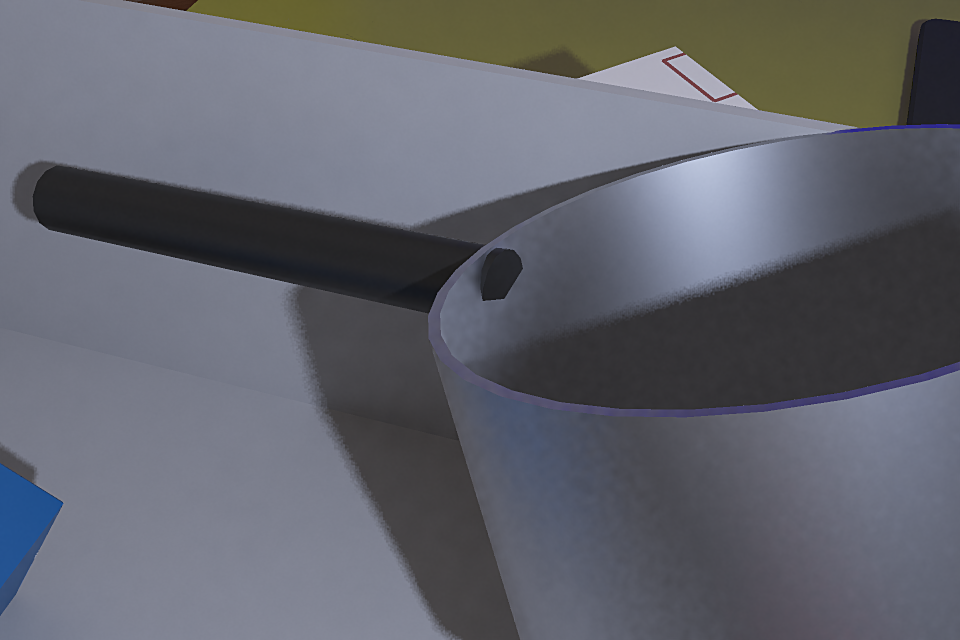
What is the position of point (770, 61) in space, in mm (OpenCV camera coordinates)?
(153, -137, 753)

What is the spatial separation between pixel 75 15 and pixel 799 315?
25.5cm

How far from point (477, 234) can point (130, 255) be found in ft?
0.486

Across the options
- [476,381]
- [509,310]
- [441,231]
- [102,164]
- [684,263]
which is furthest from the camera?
[102,164]

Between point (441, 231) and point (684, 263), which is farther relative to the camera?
point (441, 231)

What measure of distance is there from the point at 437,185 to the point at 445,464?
12.1 centimetres

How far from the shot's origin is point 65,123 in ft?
1.668

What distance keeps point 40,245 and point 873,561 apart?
1.262ft

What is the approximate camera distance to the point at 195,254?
1.418ft

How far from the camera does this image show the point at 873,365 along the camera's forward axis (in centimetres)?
42.7

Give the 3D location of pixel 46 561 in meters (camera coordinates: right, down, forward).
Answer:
(-0.154, 0.086, 0.506)

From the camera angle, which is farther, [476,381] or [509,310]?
[509,310]

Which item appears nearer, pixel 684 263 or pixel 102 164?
pixel 684 263

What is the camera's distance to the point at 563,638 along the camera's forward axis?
0.320m

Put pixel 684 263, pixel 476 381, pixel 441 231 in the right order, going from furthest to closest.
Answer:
pixel 441 231
pixel 684 263
pixel 476 381

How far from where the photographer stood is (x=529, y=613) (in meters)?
0.332

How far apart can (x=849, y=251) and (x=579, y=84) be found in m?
0.094

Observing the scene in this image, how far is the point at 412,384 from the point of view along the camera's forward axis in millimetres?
535

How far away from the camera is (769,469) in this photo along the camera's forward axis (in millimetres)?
266

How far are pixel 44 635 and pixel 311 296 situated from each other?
0.490ft

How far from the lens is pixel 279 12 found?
31.49 inches

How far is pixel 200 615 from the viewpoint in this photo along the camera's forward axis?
1.601 ft

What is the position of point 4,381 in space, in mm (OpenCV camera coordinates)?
(-192, 25, 576)
